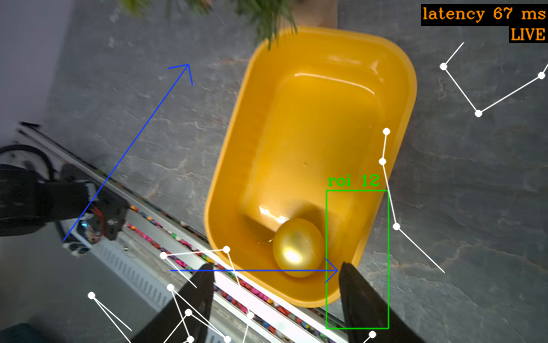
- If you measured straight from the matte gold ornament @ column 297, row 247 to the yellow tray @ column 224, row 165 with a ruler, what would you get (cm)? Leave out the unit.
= 11.7
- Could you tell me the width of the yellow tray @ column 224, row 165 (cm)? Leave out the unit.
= 16.6
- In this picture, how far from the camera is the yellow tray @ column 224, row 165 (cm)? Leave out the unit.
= 22.2
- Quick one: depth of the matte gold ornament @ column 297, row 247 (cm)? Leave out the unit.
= 20.3
